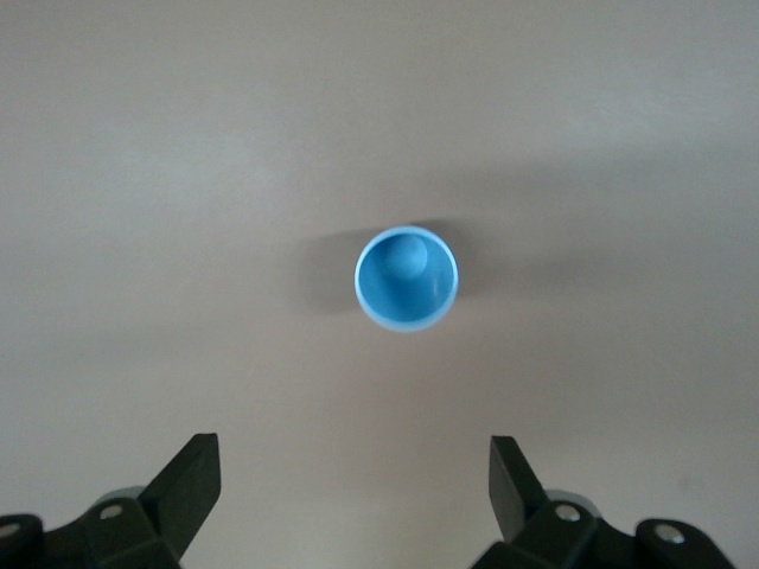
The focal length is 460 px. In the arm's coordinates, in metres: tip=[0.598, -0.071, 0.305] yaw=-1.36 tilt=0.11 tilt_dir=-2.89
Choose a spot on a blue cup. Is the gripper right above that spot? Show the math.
Blue cup: pixel (407, 272)
Spot straight below the gripper: (371, 291)
Gap right in the image: about 0.036 m
Gap up in the image: about 0.020 m
Image right, in the arm's axes = (cos(yaw), sin(yaw)) = (cos(-1.36), sin(-1.36)) = (0.209, -0.978)
Image up, in the arm's axes = (-sin(yaw), cos(yaw)) = (0.978, 0.209)
Move = gap right * image right + gap up * image up = 0.036 * (0.209, -0.978) + 0.020 * (0.978, 0.209) = (0.027, -0.031) m
New position = tip + move = (0.598, -0.071) + (0.027, -0.031) = (0.625, -0.102) m
Distance to move = sqrt(0.027^2 + (-0.031)^2) = 0.041 m
Lined up (within 0.02 m)? 0.041 >= 0.02, so no
